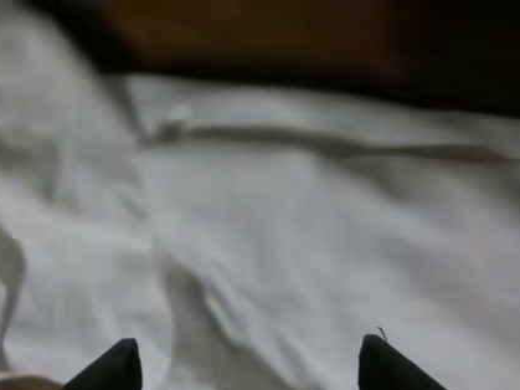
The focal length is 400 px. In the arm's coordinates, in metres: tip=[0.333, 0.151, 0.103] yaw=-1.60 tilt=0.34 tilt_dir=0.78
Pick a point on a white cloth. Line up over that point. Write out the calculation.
White cloth: pixel (235, 224)
Going straight down, the gripper lands at: (303, 248)
Error right in the picture ~ -0.035 m
Error up in the picture ~ 0.010 m
Picture right, in the arm's axes = (cos(yaw), sin(yaw)) = (cos(-1.60), sin(-1.60)) = (-0.029, -1.000)
Picture up, in the arm's axes = (-sin(yaw), cos(yaw)) = (1.000, -0.029)
Move = error right * picture right + error up * picture up = -0.035 * (-0.029, -1.000) + 0.010 * (1.000, -0.029) = (0.011, 0.035) m
New position = tip + move = (0.333, 0.151) + (0.011, 0.035) = (0.344, 0.186) m
Distance to move = sqrt(0.011**2 + 0.035**2) = 0.037 m
Already lined up (within 0.02 m)? 0.037 >= 0.02, so no
